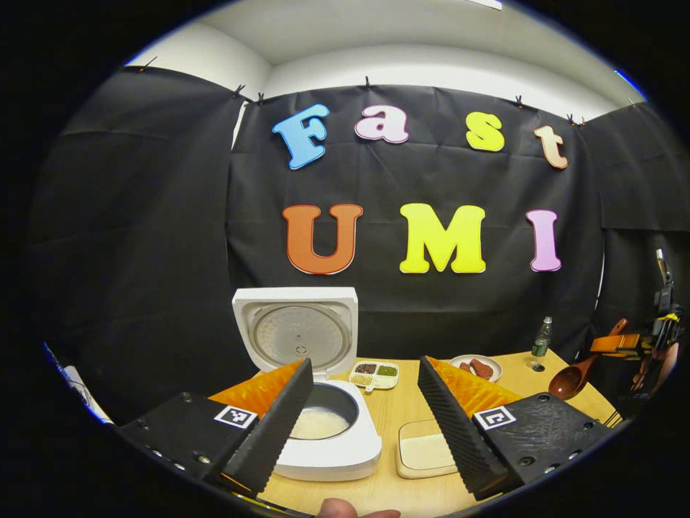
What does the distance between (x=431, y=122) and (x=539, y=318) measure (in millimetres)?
1020

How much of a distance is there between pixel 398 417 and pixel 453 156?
39.23 inches

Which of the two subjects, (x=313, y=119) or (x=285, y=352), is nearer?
(x=285, y=352)

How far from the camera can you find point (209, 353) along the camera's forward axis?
0.714m

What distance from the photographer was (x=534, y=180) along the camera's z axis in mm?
618

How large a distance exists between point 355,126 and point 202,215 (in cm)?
71.8

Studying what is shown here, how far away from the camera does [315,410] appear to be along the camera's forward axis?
1.387ft

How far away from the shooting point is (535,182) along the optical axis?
24.28 inches

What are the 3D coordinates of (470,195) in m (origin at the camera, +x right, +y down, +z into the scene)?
(0.460, -0.276, 0.733)

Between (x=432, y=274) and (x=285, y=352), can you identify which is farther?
(x=432, y=274)

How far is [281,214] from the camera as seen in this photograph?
876 millimetres

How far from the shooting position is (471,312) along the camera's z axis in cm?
74.5

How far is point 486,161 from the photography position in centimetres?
69.3

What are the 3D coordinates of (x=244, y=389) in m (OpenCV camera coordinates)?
(-0.056, 0.076, 0.094)

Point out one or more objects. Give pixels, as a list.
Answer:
- white rice cooker (329, 450)
- spoon (571, 381)

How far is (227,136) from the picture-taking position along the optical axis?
0.772 metres

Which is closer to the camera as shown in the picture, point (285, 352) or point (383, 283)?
point (285, 352)

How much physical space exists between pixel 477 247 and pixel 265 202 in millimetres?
844
